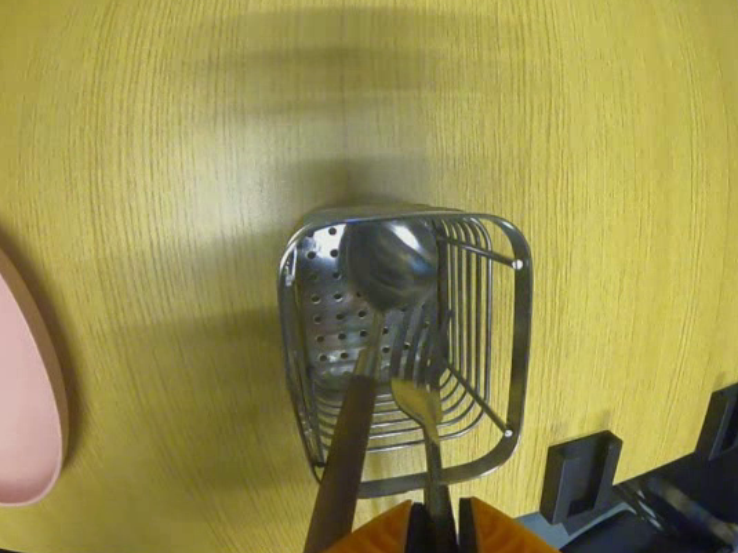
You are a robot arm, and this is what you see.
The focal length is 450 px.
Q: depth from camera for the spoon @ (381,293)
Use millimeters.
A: 228
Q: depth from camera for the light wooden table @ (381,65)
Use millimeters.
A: 213
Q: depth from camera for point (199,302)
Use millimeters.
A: 219
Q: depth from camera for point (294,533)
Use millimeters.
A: 255
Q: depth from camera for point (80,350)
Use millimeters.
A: 210
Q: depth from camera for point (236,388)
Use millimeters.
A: 230
